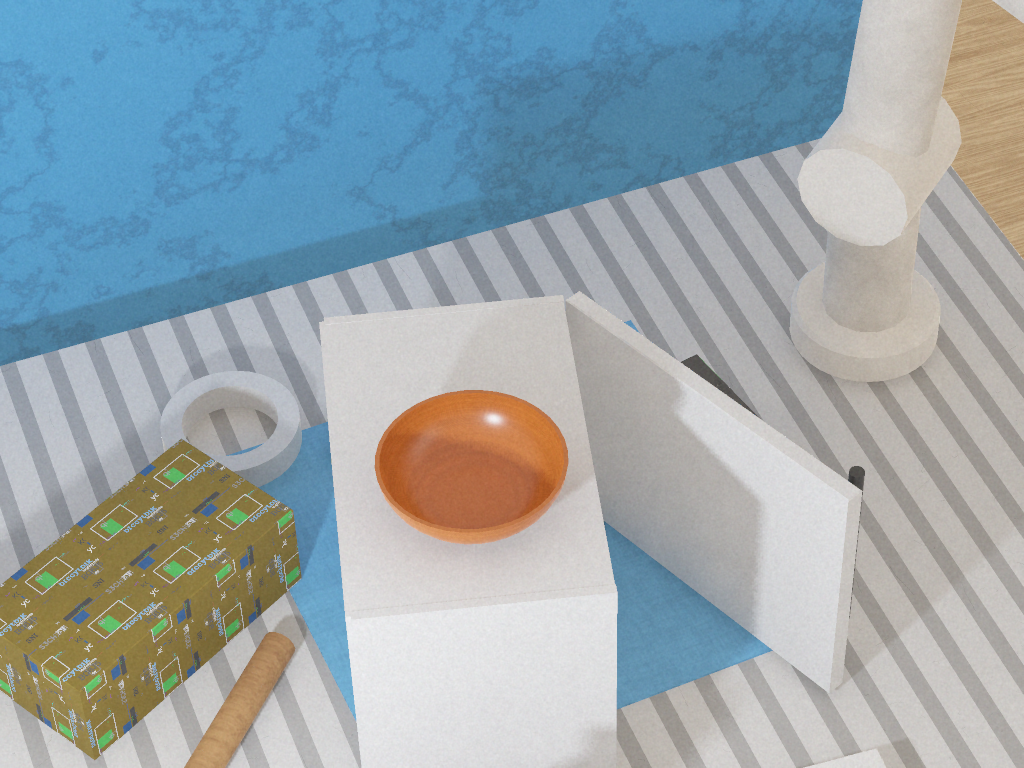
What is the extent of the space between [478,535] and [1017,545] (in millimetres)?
511

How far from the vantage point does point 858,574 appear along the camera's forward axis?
6.568 ft

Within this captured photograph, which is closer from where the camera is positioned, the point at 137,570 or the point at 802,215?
the point at 137,570

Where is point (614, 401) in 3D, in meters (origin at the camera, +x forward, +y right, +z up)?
(1.933, 0.074, -0.013)

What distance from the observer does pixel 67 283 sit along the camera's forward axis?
226.8 centimetres

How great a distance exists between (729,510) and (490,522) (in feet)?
0.704

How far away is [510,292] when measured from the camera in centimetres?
222.5

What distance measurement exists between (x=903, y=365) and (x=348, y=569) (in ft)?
1.944

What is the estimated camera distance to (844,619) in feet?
6.127

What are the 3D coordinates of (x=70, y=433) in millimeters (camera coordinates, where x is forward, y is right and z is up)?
(2124, -352, -40)

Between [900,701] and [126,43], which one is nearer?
[900,701]

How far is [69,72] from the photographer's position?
2.119 m

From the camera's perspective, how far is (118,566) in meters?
1.917

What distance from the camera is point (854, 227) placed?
203.8 centimetres

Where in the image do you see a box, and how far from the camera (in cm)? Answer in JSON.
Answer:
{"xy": [142, 595], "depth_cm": 189.8}

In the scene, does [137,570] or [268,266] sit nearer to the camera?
[137,570]

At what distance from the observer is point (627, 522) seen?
201.2cm

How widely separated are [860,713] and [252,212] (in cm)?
71.8
